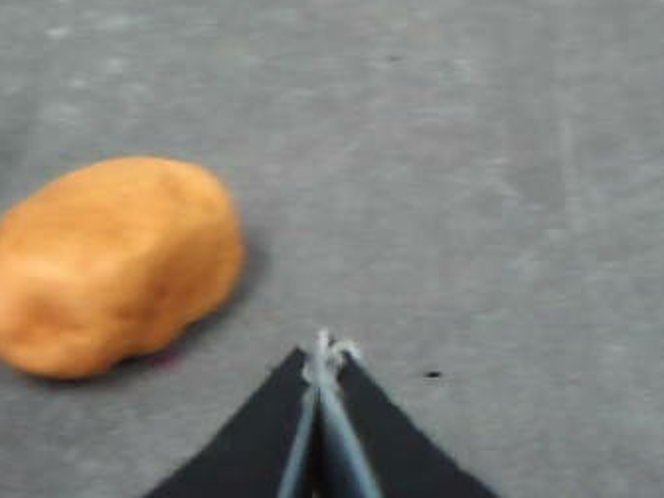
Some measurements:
[INFO] depth reading for point column 12, row 301: 10.0 inches
[INFO] range to point column 570, row 36: 20.5 inches
[INFO] sensor-to-potato at column 109, row 263 distance: 10.1 inches
